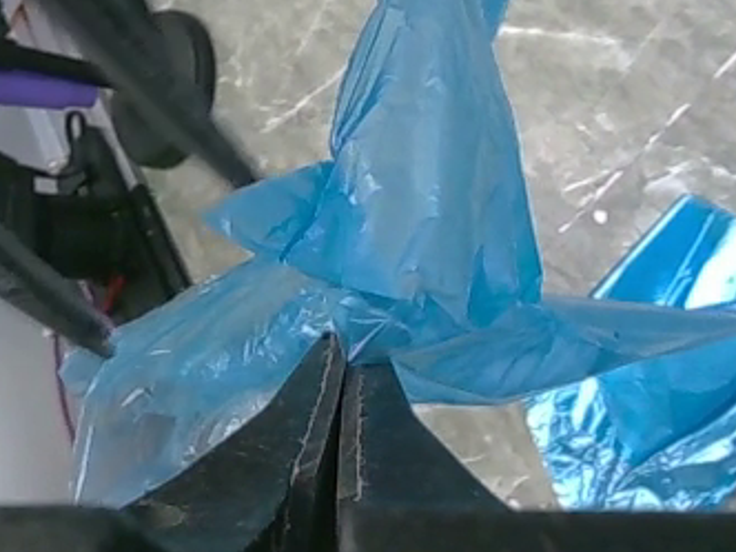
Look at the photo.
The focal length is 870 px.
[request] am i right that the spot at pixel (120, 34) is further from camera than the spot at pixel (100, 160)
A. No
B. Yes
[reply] A. No
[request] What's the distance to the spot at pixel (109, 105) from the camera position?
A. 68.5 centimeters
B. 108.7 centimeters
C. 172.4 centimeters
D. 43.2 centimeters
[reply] A. 68.5 centimeters
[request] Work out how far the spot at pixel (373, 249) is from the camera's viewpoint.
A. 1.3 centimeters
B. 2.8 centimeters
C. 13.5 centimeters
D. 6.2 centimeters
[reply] C. 13.5 centimeters
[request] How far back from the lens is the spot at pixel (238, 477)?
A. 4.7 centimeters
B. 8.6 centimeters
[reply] B. 8.6 centimeters
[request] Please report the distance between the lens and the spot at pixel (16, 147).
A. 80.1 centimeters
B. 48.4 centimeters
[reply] A. 80.1 centimeters
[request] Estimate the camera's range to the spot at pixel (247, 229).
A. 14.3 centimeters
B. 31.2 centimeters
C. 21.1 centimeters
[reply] A. 14.3 centimeters
